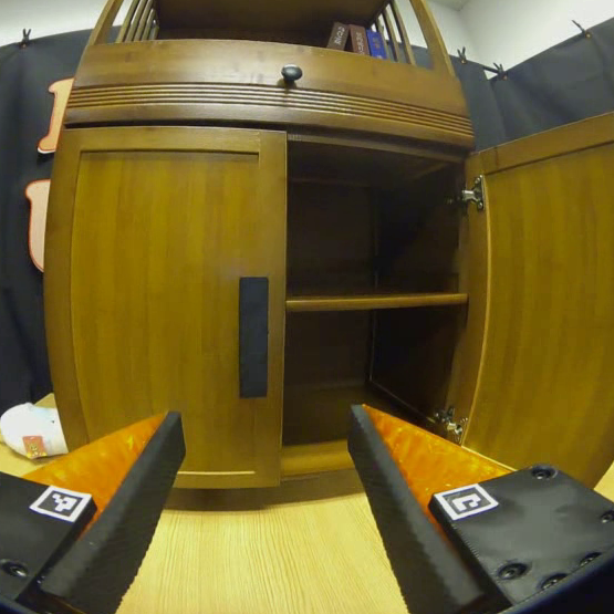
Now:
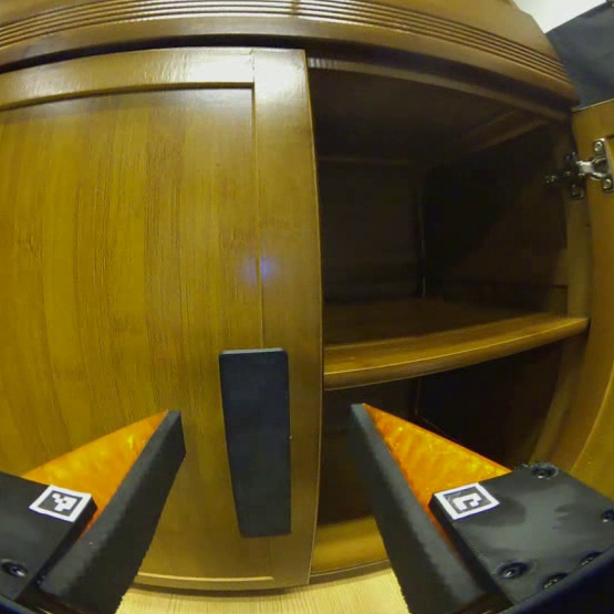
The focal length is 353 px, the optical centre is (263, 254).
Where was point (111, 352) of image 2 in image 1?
[177, 284]
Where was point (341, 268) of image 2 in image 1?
[313, 261]
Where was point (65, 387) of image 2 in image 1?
[148, 305]
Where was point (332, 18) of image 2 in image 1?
[305, 107]
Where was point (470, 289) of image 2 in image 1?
[404, 278]
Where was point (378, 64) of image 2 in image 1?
[328, 136]
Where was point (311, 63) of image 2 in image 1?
[290, 138]
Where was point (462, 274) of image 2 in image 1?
[400, 268]
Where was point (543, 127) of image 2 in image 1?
[447, 167]
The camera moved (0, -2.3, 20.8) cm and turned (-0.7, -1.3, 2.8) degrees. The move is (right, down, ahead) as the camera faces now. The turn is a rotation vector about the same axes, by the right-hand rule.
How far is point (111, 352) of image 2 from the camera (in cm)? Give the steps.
Match in image 1: (177, 284)
Lens distortion: too large to triangulate
Depth: about 17.7 cm
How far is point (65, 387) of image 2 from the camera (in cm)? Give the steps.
Match in image 1: (148, 305)
Lens distortion: too large to triangulate
Depth: about 17.2 cm
